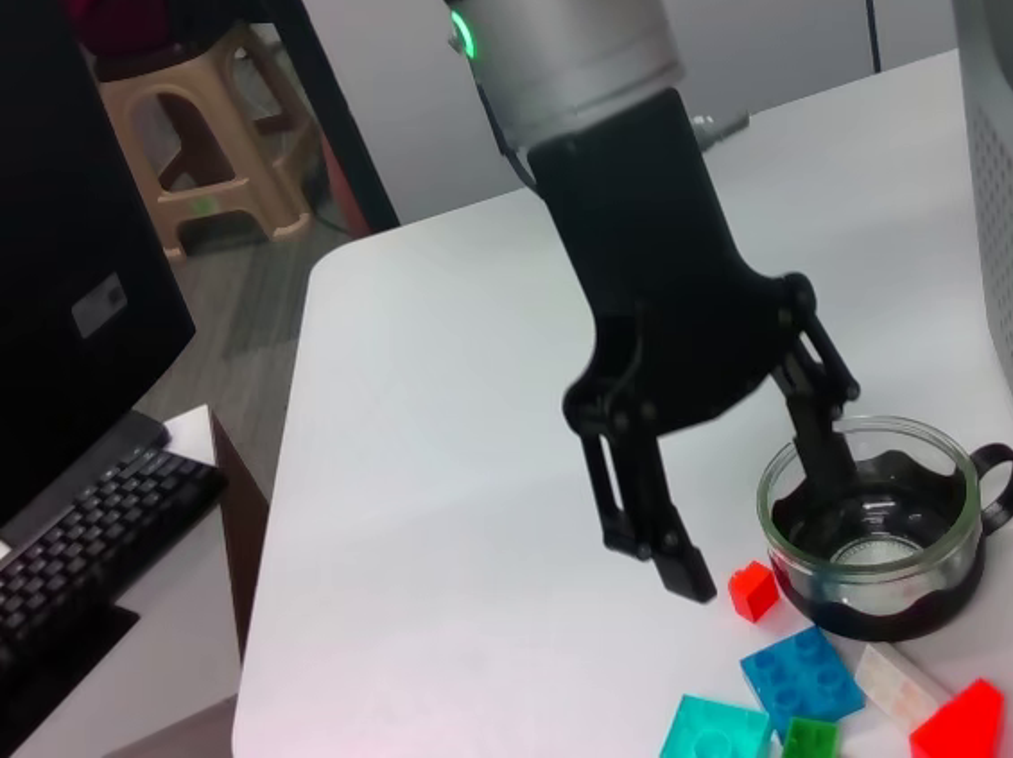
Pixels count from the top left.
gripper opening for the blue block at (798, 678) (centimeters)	3
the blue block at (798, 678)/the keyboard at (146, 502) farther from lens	keyboard
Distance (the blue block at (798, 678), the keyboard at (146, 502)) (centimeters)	65
